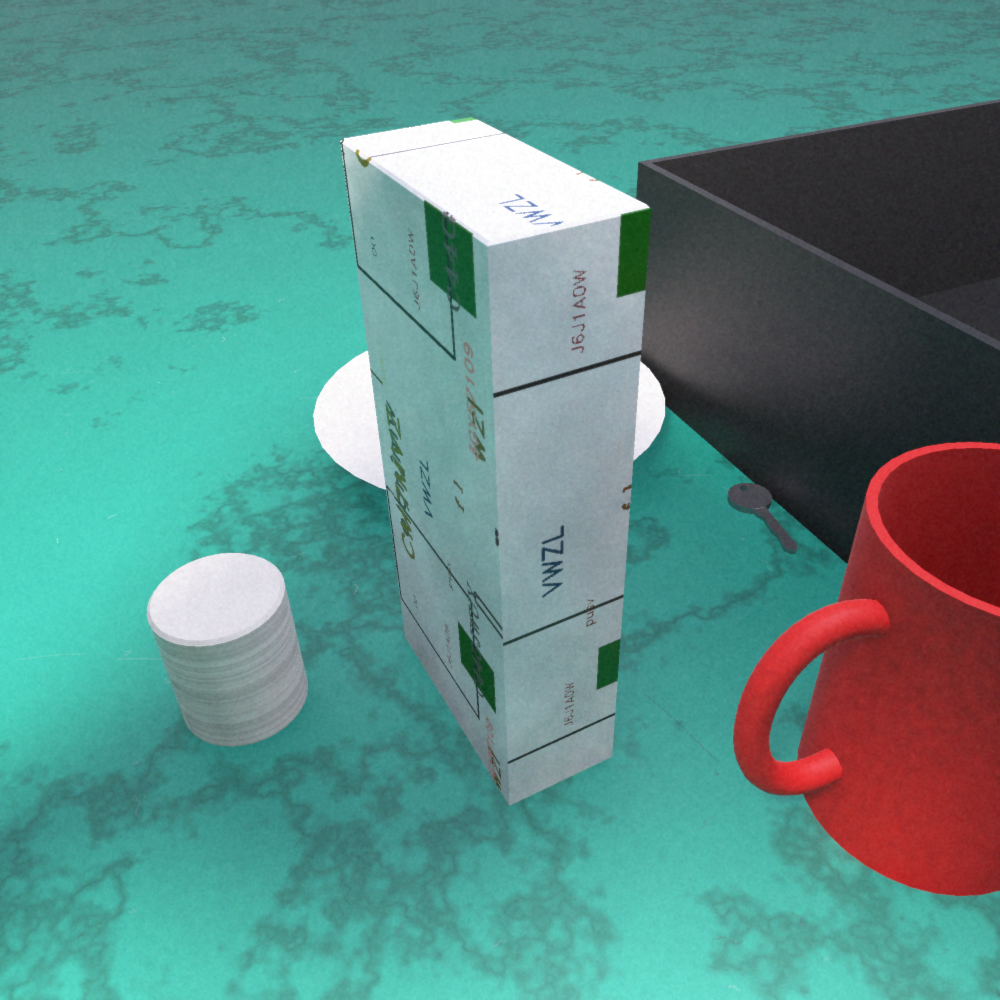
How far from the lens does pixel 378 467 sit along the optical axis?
43.6 cm

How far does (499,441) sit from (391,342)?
6.5cm

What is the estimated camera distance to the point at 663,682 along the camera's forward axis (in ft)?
1.12

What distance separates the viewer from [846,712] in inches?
10.35

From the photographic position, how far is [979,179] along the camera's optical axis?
0.56 m

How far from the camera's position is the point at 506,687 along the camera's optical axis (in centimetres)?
26.5

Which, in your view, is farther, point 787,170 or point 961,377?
point 787,170

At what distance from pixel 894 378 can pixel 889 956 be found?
195mm

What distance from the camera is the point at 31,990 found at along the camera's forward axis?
25.7 centimetres

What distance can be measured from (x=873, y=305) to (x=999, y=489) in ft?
0.32

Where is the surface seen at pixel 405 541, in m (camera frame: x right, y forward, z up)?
(-0.033, 0.316, -0.014)

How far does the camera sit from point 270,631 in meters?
0.30

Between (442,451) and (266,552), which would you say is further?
(266,552)

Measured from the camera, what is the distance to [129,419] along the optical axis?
0.50m

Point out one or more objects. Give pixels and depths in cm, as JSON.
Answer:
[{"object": "key", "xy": [759, 507], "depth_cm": 41.9}, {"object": "mug", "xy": [901, 681], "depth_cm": 23.8}]

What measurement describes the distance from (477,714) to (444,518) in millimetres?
74

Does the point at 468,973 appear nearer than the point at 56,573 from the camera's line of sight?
Yes

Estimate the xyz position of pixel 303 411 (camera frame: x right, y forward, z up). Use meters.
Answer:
(-0.110, 0.505, 0.049)
